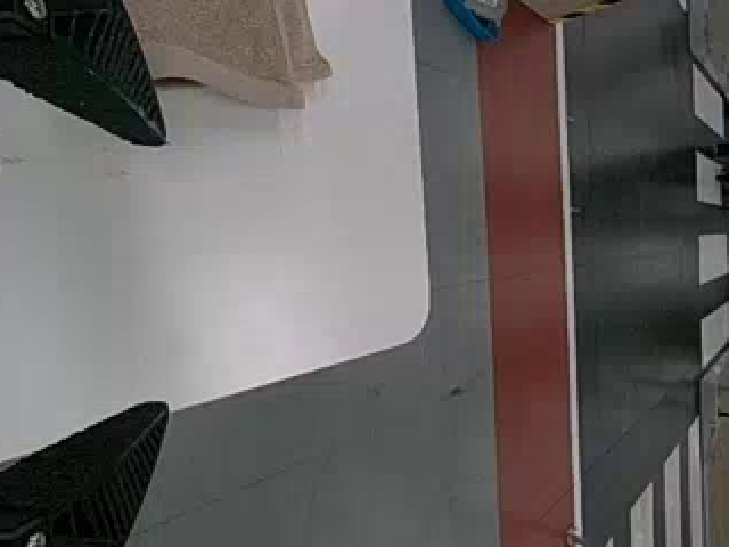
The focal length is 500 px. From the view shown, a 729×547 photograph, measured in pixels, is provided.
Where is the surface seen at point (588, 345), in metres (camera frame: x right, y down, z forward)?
(1.359, 0.435, 2.989)

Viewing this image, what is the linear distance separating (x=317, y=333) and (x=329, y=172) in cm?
12.2

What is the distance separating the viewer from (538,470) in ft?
8.148

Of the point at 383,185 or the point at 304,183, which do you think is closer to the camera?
the point at 304,183

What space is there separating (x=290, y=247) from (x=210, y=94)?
11.1 cm

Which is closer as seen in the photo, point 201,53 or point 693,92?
point 201,53

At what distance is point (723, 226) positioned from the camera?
6.802 m

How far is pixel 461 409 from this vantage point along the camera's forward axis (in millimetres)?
1972

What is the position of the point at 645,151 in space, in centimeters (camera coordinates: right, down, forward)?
(229.7, -99.7, 401.0)

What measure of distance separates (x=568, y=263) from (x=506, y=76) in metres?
1.104

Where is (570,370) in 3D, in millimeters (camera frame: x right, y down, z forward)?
(1167, 549, 2797)

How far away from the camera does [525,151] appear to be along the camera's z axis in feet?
7.884

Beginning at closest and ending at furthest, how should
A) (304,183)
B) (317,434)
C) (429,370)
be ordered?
(304,183) → (317,434) → (429,370)

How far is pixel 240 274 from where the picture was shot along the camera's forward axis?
0.319 metres

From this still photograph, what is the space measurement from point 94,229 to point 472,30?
2.085 metres

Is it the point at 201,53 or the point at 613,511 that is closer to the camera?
the point at 201,53

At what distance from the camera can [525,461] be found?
7.793 feet

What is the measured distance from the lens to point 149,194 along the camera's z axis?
0.906ft

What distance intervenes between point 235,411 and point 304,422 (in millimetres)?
231

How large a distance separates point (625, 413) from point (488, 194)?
2.337m

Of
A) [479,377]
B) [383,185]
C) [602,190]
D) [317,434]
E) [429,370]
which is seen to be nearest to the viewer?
[383,185]

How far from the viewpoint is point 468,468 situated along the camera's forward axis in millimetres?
2006

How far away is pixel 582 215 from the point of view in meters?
2.941
